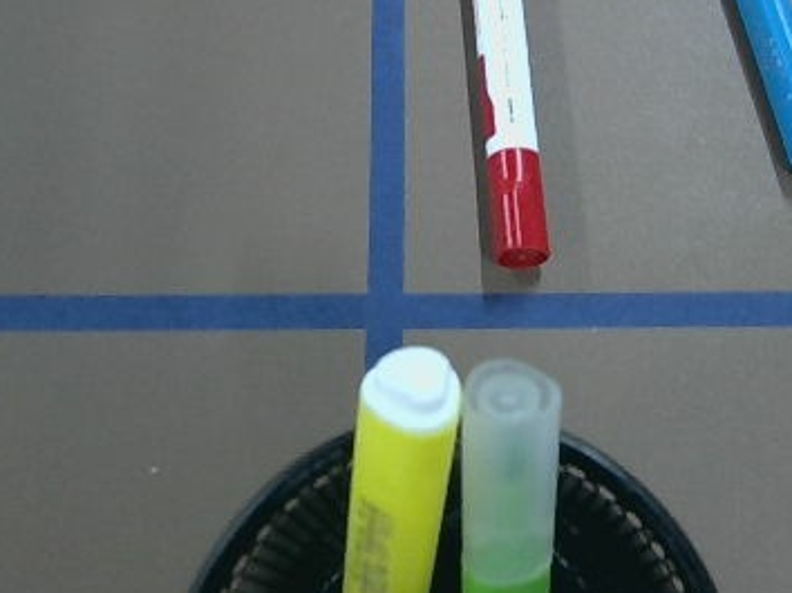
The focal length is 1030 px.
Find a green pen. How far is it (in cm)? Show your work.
Position in the image: (511, 401)
Opposite edges: (464, 546), (551, 546)
Size in the image = 551 − 464 = 87 px
Physical size ≈ 1.4 cm
Distance = focal length × physical size ÷ size in the image = 1030 × 1.4 ÷ 87 = 16.6 cm
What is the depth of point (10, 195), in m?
0.29
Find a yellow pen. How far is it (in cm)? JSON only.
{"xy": [408, 419], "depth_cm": 15.5}
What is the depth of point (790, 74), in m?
0.30
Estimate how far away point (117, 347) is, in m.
0.28
